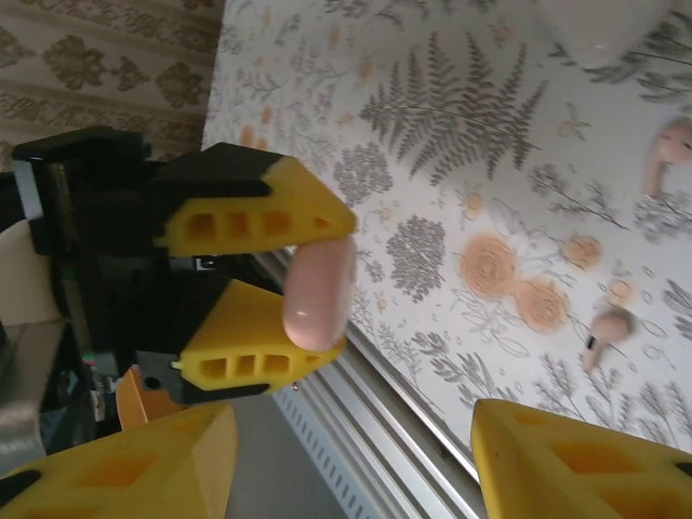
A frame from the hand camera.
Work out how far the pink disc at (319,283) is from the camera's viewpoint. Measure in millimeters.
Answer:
143 mm
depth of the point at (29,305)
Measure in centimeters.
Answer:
13.6 cm
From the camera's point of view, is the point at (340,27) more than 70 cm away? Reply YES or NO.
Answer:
NO
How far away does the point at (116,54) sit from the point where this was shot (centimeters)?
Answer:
57.8 cm
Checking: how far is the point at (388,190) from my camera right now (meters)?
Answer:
0.330 m
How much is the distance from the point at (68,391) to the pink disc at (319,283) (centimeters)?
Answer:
9.0 cm
